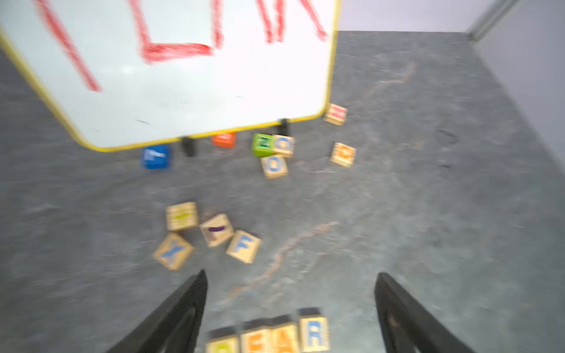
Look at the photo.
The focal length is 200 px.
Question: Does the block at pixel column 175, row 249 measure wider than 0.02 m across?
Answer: yes

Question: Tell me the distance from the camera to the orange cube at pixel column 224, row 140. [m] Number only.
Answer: 0.308

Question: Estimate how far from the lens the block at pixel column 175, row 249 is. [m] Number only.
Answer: 0.242

